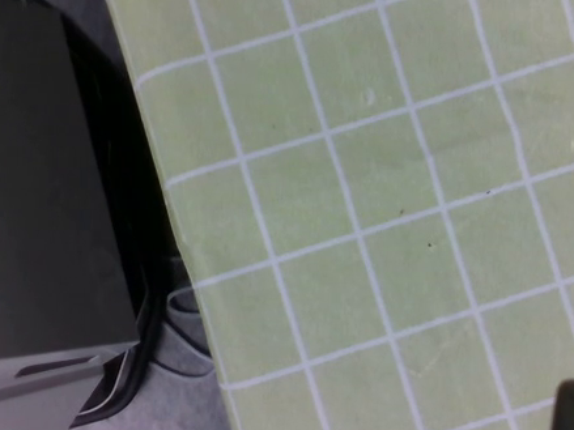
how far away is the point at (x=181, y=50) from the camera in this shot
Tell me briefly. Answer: 13.8 in from the camera.
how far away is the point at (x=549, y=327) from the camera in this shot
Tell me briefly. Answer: 13.9 in from the camera.
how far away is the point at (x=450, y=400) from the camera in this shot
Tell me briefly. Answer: 13.8 in from the camera.
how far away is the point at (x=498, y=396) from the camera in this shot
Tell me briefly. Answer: 13.8 in from the camera.
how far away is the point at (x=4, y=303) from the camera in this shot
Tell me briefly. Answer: 22.3 in from the camera.
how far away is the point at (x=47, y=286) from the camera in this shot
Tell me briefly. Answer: 24.4 in from the camera.
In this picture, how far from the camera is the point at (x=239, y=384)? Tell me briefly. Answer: That's 13.6 in.
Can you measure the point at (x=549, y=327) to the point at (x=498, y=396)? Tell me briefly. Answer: approx 1.5 in
